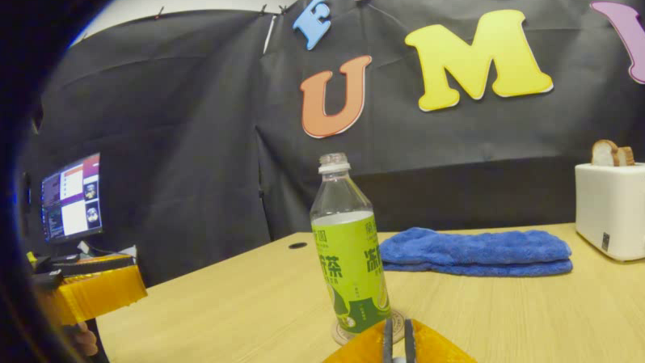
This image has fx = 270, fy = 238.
| the point at (265, 228) depth from viewpoint | 43.1 inches |
| sensor-to-point at (541, 305) distance | 7.0 inches |
| the point at (445, 45) vs the point at (459, 318) nearer camera | The point at (459, 318) |
